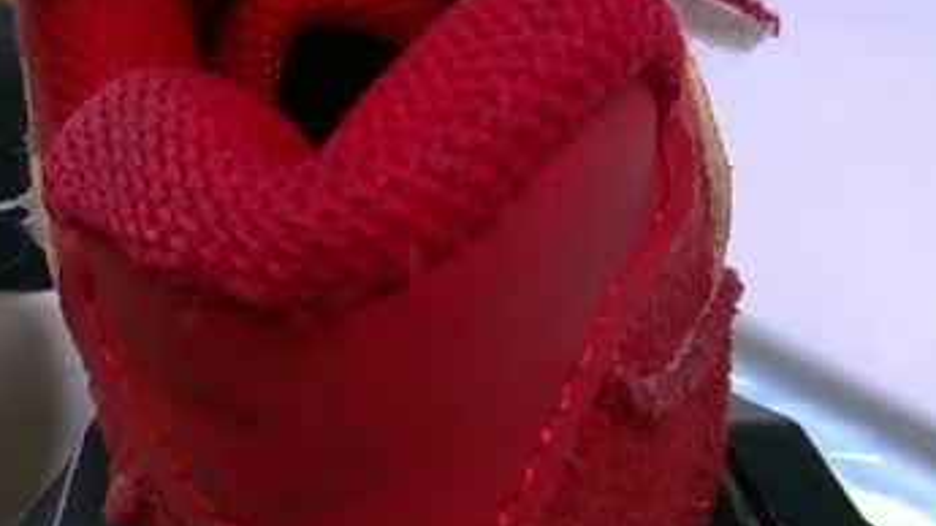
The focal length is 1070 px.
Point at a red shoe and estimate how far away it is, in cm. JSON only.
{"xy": [386, 204], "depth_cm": 5.5}
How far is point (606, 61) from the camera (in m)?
0.057
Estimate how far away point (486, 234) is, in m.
0.055
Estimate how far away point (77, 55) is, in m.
0.062
